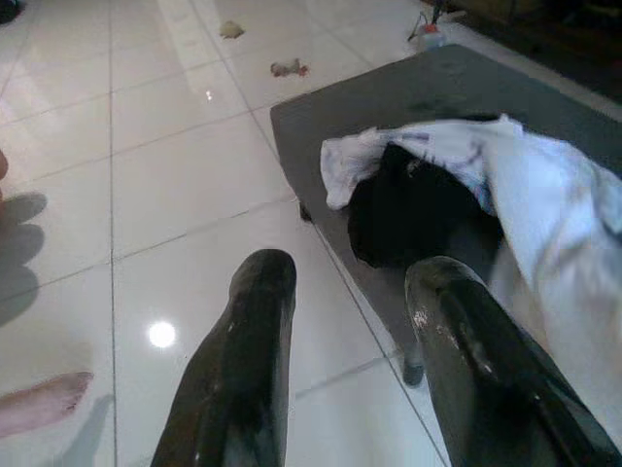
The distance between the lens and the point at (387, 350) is 0.871 meters.
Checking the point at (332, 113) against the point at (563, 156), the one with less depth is the point at (563, 156).
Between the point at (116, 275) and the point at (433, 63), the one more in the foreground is the point at (433, 63).
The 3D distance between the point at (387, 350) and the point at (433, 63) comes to 0.682 meters.
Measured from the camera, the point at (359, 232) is 0.564 meters away.
